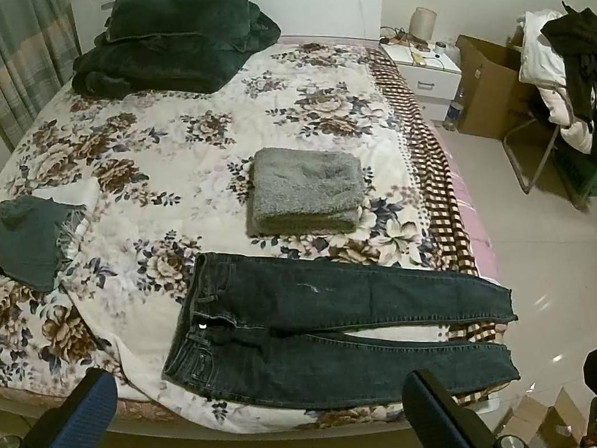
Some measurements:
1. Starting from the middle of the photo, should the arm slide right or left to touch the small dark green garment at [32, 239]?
left
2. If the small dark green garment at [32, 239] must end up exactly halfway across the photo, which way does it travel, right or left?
right
